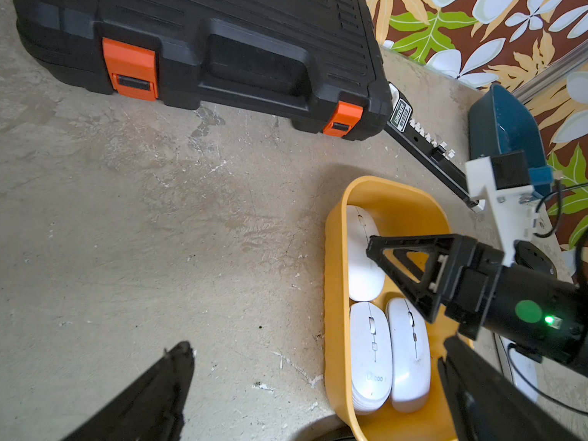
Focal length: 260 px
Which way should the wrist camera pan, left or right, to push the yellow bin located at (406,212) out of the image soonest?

Left.

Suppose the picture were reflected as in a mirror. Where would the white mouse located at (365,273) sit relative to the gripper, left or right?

Left.

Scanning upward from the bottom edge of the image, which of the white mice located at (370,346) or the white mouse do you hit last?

The white mouse.

